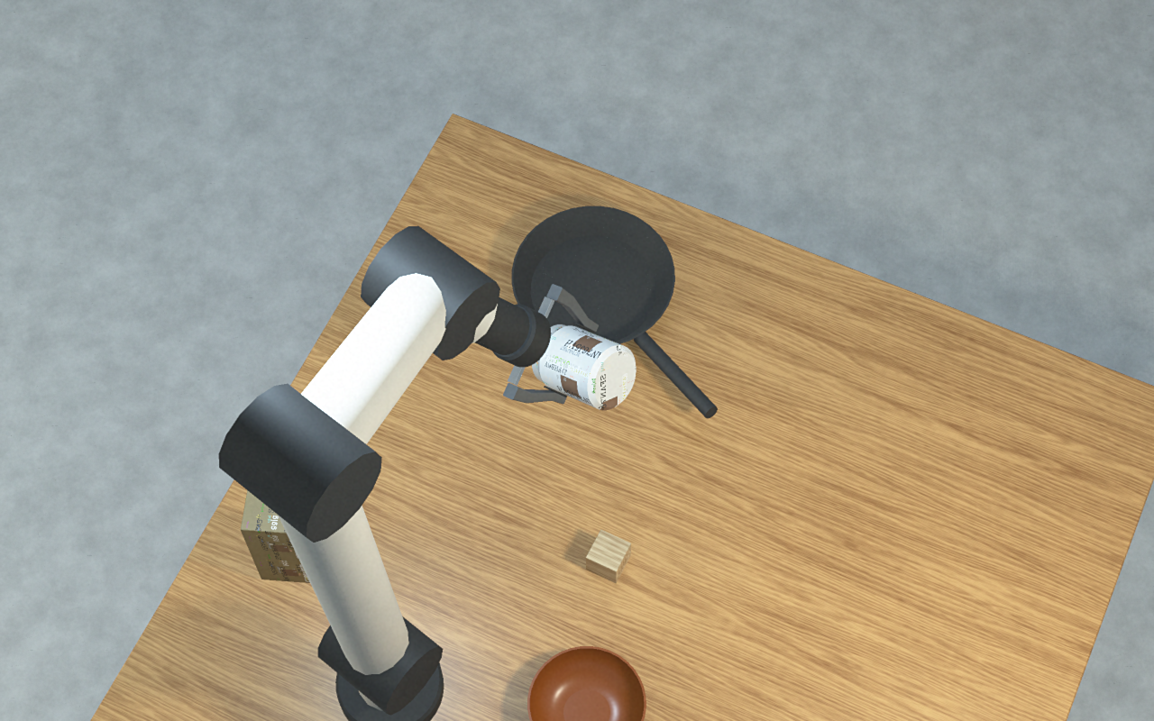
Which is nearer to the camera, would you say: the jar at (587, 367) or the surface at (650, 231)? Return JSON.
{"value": "jar at (587, 367)"}
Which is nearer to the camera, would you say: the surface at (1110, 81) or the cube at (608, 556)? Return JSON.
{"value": "cube at (608, 556)"}
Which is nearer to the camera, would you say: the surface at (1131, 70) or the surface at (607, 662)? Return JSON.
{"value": "surface at (607, 662)"}
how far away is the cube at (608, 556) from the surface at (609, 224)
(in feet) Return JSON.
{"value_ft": 1.8}
